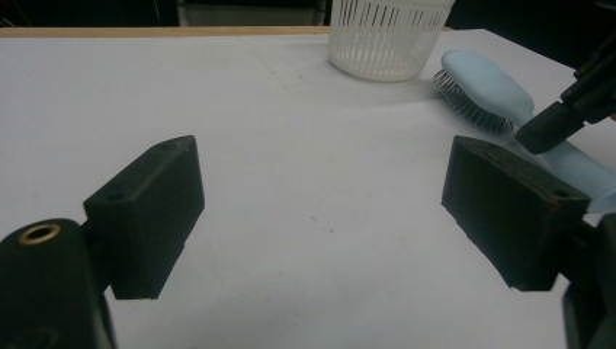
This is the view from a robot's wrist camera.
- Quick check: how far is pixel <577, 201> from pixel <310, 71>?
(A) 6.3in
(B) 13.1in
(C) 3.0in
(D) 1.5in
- (B)
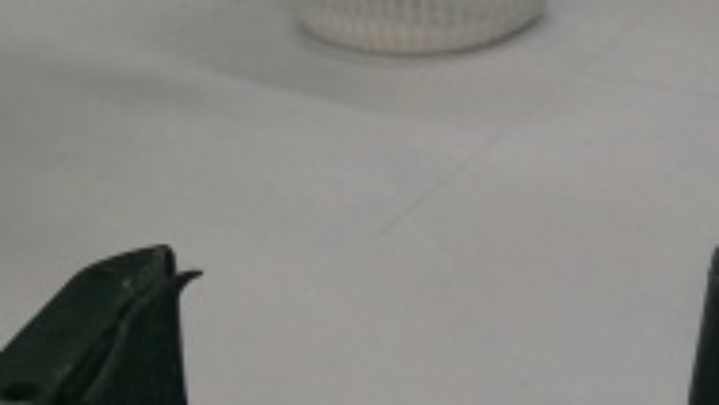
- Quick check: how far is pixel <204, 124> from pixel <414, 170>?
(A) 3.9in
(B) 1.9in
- (A)
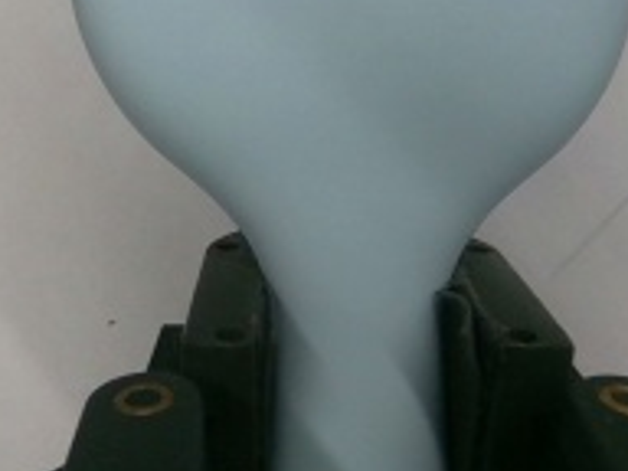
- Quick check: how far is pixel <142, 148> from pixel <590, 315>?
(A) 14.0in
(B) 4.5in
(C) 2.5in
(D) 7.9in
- (B)
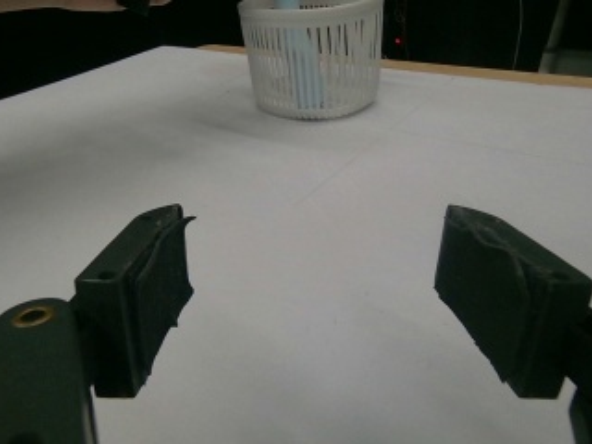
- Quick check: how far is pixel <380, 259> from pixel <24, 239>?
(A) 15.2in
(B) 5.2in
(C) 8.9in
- (C)
